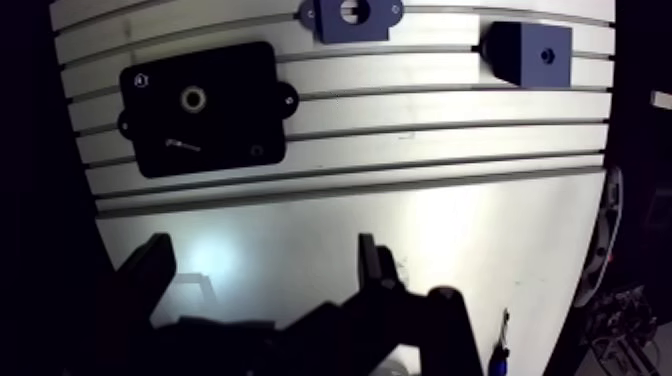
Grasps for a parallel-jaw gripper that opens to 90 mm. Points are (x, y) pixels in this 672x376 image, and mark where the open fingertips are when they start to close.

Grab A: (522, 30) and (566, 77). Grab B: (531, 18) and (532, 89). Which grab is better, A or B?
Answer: B

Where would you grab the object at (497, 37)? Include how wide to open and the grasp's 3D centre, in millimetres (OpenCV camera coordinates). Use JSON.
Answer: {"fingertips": [[527, 17], [527, 90]], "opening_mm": 90, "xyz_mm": [235, -173, 393]}

